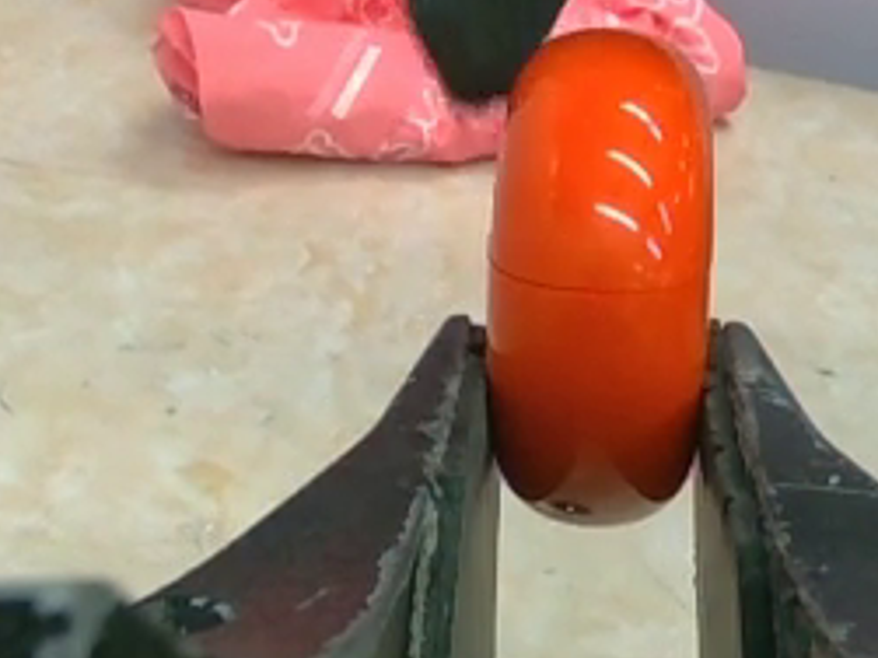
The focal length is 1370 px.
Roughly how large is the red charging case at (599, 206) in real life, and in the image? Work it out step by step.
Physical size ≈ 4.6 cm
Edges: (599, 29), (599, 523)
Size in the image = 523 - 29 = 494 px
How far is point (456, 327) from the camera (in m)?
0.14
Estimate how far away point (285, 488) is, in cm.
45.7
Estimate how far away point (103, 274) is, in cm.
55.3
